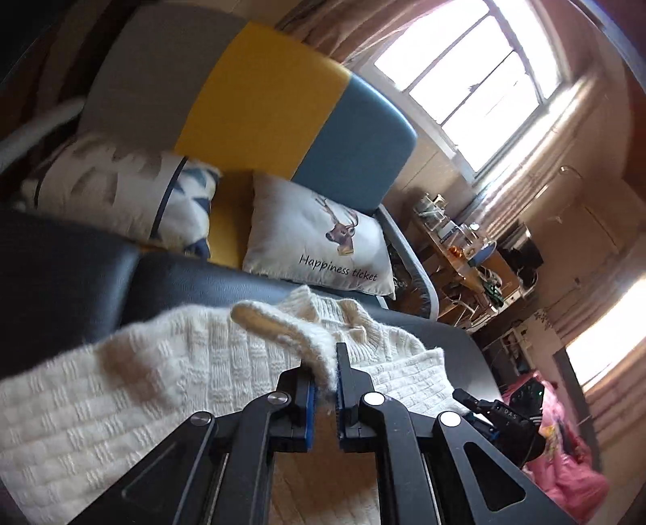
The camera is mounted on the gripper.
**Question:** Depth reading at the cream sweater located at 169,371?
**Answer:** 149 mm, roughly.

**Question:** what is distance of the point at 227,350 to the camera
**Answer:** I'd say 198 mm.

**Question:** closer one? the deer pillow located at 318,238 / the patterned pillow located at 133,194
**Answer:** Looks like the patterned pillow.

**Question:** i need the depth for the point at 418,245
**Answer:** It's roughly 1528 mm from the lens.

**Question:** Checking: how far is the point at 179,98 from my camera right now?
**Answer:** I'd say 441 mm.

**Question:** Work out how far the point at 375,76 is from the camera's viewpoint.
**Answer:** 778 mm.

